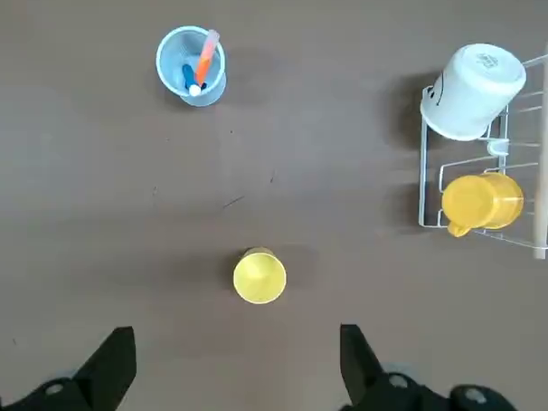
**Question:** Estimate how much forward motion is left before the fingertips draw even with the yellow IKEA cup @ (259,275).
A: 60.2 centimeters B: 36.9 centimeters
**Answer:** B

